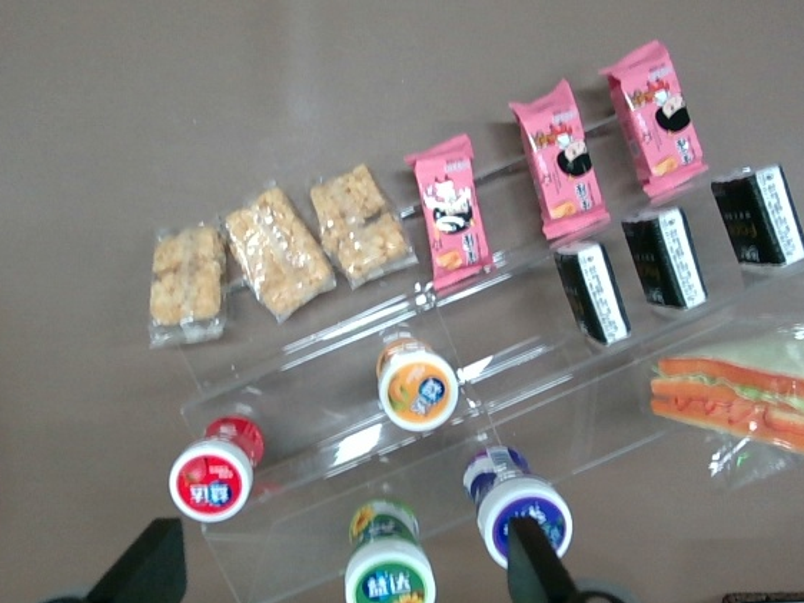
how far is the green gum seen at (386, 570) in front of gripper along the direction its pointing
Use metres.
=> About 0.162 metres.
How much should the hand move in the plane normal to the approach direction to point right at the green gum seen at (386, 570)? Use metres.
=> 0.010 metres to the right, 0.111 metres down.
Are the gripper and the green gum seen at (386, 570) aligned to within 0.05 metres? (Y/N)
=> N.
